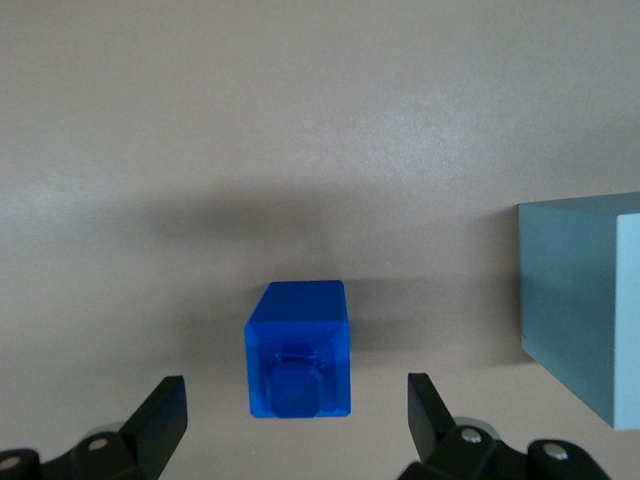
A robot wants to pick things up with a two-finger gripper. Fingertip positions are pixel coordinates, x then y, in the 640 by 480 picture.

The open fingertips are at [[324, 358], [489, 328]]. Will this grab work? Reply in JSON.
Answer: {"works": false, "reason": "finger_hits_object"}

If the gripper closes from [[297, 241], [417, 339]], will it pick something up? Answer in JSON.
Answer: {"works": false, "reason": "slips"}

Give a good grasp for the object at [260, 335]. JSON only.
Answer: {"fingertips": [[231, 352], [371, 349]]}

